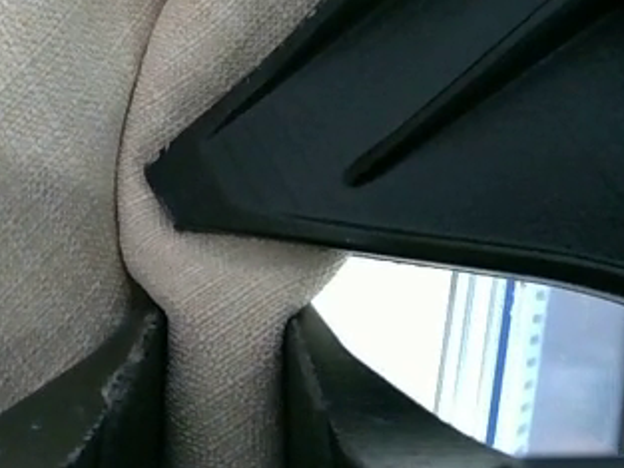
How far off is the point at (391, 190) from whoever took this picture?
It's 11.5 centimetres away.
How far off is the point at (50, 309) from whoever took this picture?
It's 12.6 centimetres away.
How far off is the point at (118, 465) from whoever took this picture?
It's 8.6 centimetres away.
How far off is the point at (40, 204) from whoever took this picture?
It's 12.1 centimetres away.
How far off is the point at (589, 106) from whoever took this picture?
It's 10.7 centimetres away.
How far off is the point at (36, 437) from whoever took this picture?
It's 8.1 centimetres away.
